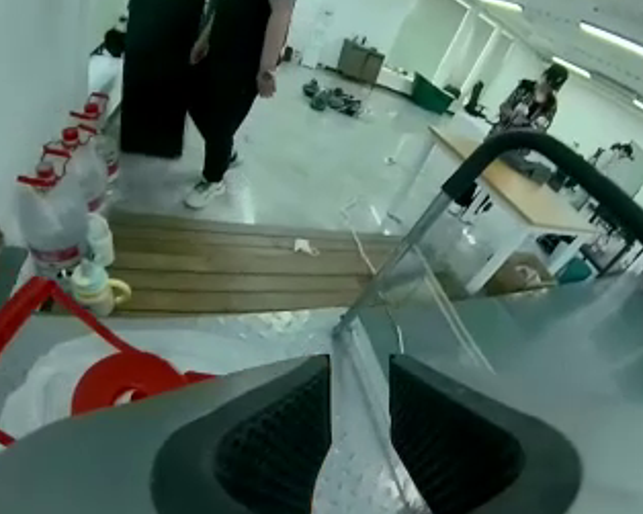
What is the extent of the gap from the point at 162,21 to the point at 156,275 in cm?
136.7

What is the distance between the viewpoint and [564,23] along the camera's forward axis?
3.489m

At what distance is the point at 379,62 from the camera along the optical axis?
559.5cm

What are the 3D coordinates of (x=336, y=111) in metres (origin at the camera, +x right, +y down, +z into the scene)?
(0.185, -2.001, 3.918)

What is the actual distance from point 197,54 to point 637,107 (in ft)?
26.301

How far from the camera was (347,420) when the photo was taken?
27.03 inches

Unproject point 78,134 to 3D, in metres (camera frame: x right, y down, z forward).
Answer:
(-0.994, -0.455, 1.022)

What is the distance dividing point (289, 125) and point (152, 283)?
243.3 centimetres

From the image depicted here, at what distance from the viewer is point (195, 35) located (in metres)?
1.416

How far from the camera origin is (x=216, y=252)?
53.36 inches

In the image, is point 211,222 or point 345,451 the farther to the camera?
point 211,222

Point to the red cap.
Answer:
(123, 388)

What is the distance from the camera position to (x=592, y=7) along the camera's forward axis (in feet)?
7.723

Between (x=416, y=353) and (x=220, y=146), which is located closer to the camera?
(x=416, y=353)

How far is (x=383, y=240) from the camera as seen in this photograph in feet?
6.330

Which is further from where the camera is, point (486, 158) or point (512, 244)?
point (512, 244)

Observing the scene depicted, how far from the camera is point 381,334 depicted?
1123 millimetres

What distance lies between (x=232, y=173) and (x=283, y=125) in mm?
1192
